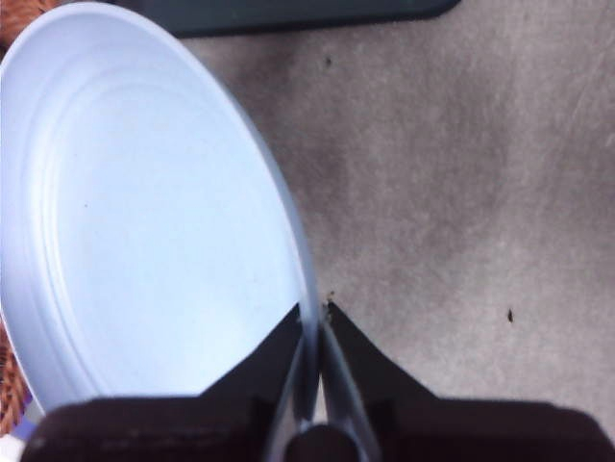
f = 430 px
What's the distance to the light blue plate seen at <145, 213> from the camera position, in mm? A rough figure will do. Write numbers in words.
one hundred eighty-seven millimetres
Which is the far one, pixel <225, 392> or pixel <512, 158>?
pixel <512, 158>
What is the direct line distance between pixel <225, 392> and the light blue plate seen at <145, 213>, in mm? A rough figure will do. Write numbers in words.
one hundred twenty-six millimetres
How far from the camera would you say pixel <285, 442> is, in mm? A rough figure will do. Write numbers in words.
eighty-seven millimetres
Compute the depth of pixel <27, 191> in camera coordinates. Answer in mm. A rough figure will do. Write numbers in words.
two hundred fourteen millimetres
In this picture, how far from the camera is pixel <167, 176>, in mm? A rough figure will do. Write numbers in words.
one hundred seventy-two millimetres
